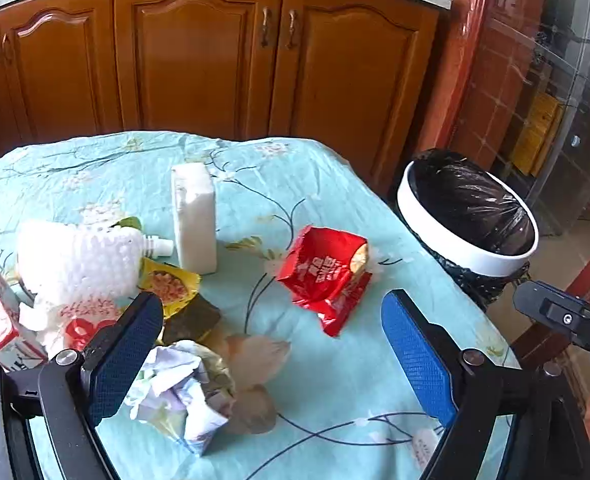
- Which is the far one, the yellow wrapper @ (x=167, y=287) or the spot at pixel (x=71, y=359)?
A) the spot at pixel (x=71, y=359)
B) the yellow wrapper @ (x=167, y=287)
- B
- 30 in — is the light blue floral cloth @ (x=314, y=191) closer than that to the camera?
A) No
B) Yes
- B
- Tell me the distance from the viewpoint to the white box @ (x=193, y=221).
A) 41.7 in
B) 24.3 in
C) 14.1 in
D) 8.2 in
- D
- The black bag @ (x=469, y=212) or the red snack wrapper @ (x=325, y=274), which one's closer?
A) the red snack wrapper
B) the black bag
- A
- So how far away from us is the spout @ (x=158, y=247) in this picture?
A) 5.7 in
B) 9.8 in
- B
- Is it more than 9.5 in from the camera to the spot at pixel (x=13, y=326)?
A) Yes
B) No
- B
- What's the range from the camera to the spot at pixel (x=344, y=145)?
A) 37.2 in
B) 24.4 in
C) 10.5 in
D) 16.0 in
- A
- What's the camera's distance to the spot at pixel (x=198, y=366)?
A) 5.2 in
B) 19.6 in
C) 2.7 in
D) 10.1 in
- A
